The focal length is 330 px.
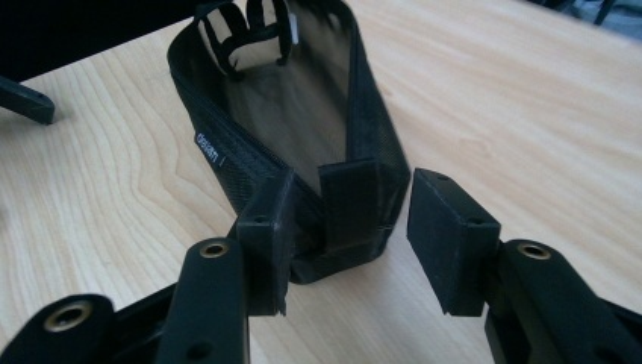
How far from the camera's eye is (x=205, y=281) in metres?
0.061

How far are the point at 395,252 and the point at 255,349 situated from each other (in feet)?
0.273

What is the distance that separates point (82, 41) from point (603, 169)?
0.508 metres

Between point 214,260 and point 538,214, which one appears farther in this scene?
point 538,214

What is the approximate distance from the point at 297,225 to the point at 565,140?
201 mm

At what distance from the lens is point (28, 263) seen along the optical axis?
0.185 m

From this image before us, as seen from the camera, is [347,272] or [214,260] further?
[347,272]

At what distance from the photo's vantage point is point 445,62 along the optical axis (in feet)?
0.890

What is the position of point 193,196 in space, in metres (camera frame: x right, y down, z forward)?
(-0.080, 0.009, 0.205)

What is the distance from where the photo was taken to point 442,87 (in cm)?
25.3

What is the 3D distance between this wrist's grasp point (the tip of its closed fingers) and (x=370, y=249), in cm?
5.1

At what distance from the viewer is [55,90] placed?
11.27 inches

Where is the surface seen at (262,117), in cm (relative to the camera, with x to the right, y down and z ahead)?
(-4.2, -4.7, 24.0)

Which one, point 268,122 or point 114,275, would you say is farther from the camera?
point 268,122

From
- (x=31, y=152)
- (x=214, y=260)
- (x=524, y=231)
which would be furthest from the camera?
(x=31, y=152)

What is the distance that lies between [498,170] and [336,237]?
13.4cm

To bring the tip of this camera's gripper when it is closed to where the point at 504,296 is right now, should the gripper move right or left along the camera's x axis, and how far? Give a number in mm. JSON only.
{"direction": "right", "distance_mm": 29}

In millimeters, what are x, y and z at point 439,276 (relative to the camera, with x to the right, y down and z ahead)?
(31, 25, 85)

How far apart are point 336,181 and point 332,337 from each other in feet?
0.275

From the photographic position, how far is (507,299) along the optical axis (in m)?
0.066

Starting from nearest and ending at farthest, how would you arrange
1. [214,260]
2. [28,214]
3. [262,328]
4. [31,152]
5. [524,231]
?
[214,260], [262,328], [524,231], [28,214], [31,152]

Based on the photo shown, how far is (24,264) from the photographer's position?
18.4cm

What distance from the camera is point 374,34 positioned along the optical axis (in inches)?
12.04

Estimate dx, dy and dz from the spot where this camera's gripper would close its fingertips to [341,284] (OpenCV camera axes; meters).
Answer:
(0.002, 0.045, 0.053)

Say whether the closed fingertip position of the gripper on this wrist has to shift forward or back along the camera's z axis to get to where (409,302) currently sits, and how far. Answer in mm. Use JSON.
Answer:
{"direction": "forward", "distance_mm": 45}

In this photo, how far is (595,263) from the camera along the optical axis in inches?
6.42

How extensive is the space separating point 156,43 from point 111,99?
0.086 metres
